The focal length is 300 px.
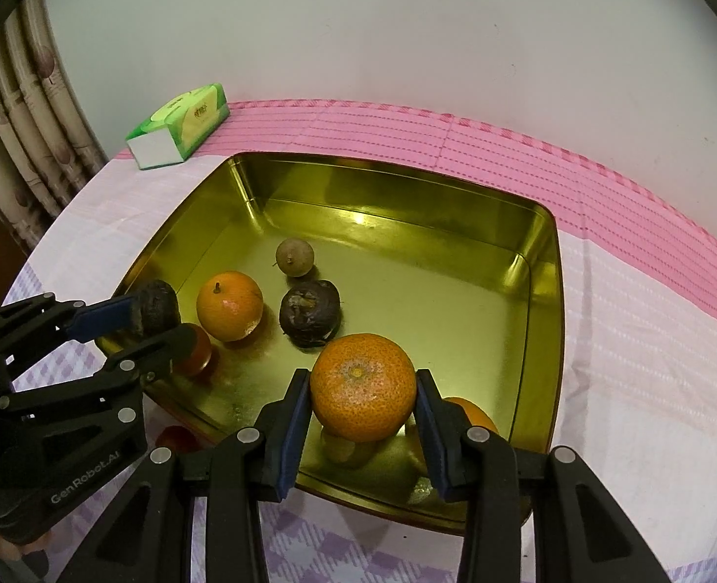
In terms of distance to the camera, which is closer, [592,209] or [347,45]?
[592,209]

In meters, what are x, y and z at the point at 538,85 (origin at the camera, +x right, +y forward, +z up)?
(0.198, 0.232, 0.231)

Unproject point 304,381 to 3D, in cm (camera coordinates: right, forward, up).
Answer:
(-2.0, 10.7, -3.3)

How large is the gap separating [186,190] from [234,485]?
1.017 ft

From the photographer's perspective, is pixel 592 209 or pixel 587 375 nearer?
pixel 587 375

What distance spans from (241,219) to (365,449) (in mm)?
198

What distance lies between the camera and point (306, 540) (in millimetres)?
110

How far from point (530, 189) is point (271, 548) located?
33.0cm

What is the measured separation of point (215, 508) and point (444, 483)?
0.182ft

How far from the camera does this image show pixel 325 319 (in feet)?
0.520

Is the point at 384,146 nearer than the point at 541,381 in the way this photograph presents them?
No

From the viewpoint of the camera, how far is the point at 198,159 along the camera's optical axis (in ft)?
1.022

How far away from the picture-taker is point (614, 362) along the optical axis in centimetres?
14.2

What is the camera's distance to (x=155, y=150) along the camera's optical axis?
0.977 feet

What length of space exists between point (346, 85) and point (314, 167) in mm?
229

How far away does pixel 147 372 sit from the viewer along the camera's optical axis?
0.103 metres

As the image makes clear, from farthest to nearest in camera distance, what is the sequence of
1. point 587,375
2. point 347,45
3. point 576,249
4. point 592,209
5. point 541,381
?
point 347,45 > point 592,209 > point 576,249 > point 587,375 > point 541,381

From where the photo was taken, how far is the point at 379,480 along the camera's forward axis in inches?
5.00

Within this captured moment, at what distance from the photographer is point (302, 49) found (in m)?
0.307

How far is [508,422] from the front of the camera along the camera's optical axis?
135 millimetres

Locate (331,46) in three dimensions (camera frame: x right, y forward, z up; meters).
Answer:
(-0.035, 0.293, 0.315)

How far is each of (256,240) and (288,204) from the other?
0.137 ft

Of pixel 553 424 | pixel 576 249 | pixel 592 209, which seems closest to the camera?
pixel 553 424
